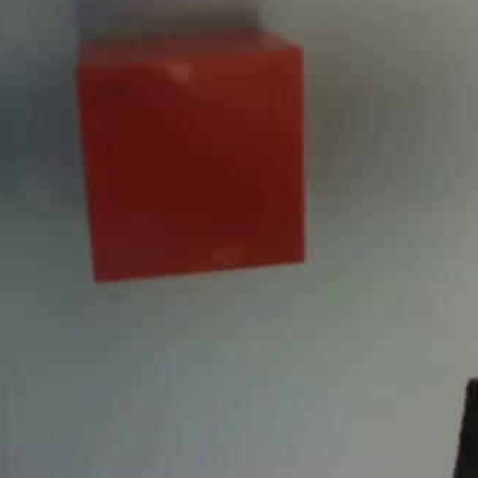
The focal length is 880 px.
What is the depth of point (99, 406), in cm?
21.1
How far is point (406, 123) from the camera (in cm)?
20.1
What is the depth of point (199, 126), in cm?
16.1
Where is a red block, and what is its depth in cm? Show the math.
Location: (191, 118)
Opposite edges: (84, 162), (303, 148)
Apparent span = √((303 − 84)² + (162 − 148)²) = 219 px
Physical span ≈ 4.1 cm
Depth = focal length × physical span ÷ apparent span = 880 × 4.1 ÷ 219 = 16.5 cm
